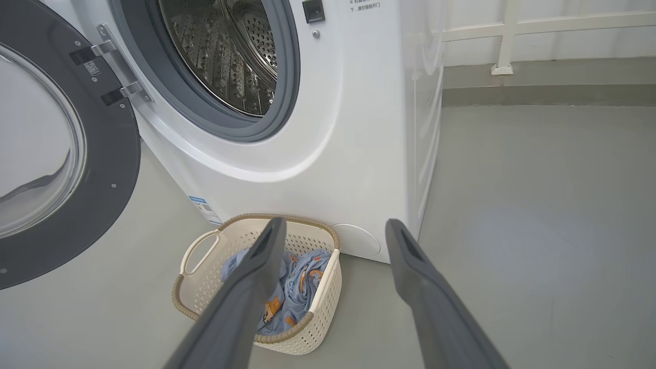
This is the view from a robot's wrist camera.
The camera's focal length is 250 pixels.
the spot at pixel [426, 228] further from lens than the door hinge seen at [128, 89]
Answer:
yes
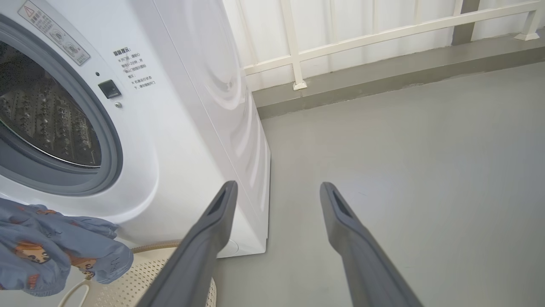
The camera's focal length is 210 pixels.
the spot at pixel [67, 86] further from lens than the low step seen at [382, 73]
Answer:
no
